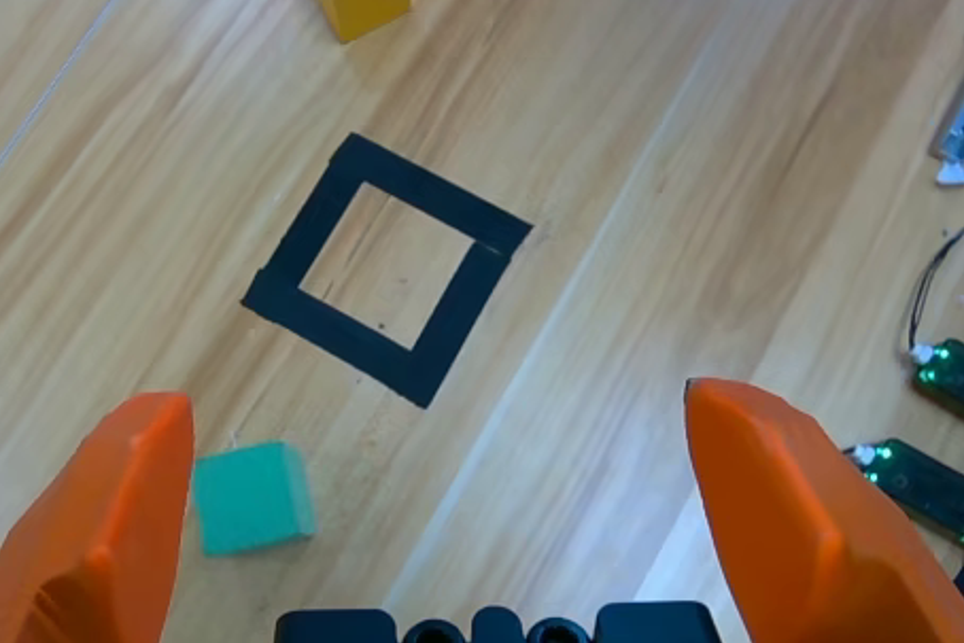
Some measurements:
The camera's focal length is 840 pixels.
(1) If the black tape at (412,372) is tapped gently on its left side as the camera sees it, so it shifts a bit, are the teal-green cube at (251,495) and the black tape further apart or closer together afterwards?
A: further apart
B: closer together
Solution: A
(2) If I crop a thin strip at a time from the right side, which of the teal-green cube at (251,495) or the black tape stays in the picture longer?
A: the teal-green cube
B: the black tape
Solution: A
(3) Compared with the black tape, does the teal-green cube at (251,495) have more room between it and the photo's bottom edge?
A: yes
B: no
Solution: B
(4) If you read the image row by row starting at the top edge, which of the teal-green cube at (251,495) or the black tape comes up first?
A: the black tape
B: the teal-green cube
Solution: A
